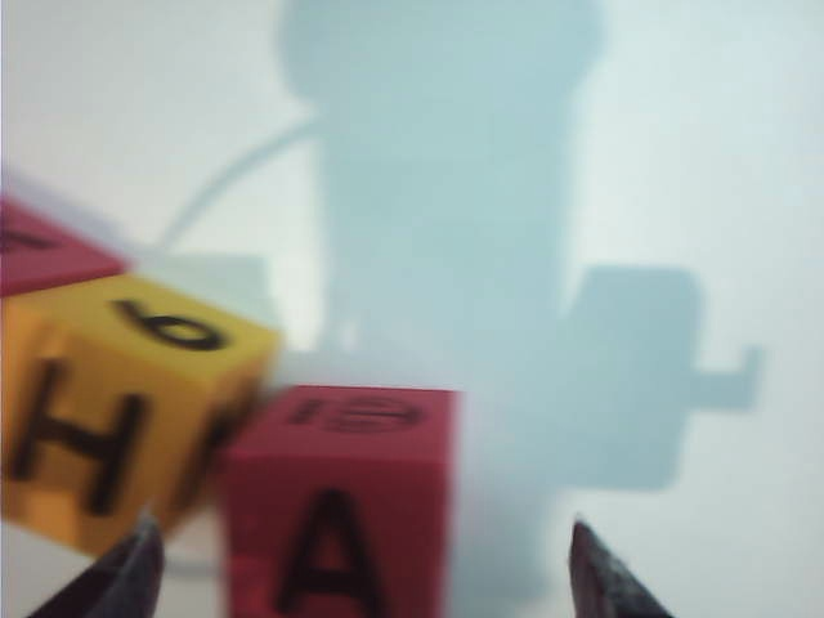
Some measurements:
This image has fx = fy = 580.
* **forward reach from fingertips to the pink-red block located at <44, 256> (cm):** 6.7
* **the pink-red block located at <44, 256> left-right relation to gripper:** left
